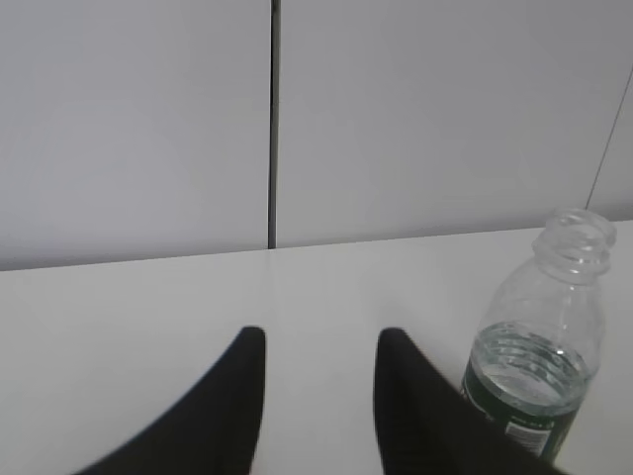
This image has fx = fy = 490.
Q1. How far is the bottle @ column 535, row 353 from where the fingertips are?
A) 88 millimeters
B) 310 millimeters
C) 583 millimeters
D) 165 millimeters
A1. D)

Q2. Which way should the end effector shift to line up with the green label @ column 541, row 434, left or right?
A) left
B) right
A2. B)

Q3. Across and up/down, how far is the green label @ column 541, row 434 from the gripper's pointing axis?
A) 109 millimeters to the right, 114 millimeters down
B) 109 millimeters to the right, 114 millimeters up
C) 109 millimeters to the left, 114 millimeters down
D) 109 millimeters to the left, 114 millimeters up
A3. A)

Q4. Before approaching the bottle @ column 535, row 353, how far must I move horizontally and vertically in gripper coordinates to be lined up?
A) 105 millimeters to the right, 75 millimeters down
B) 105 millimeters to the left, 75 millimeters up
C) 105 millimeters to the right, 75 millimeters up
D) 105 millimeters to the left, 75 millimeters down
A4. A)

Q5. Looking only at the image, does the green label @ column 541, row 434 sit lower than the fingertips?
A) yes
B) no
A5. A)

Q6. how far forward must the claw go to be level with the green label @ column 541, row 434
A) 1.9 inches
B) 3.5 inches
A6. B)

